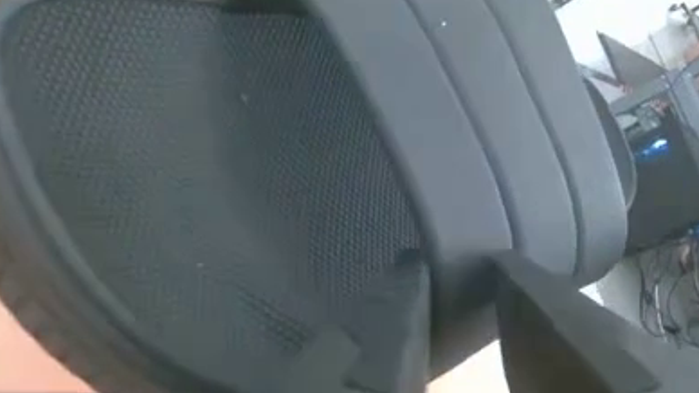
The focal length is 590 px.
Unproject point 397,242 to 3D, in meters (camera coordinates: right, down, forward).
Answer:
(0.009, 0.008, 0.109)

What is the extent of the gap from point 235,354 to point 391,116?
0.162 ft

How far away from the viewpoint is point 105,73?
0.320 feet

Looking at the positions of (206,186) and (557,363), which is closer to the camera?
(557,363)

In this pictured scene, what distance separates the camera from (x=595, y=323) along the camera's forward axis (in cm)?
7.2

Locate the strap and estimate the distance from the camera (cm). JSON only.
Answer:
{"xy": [462, 228], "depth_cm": 11.0}

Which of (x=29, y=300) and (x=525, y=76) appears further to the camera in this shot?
(x=525, y=76)

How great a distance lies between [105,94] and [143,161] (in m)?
0.012

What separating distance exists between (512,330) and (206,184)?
0.056 meters

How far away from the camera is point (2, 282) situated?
0.087 m

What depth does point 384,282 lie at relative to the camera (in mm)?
85

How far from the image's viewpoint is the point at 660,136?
2.702m

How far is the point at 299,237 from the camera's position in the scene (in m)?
0.110

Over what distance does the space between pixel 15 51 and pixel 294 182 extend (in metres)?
0.049

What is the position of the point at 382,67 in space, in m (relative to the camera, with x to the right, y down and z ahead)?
(0.006, -0.024, 0.111)

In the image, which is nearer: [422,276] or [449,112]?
[422,276]

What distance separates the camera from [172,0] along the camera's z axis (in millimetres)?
111

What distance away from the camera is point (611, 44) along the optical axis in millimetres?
3554
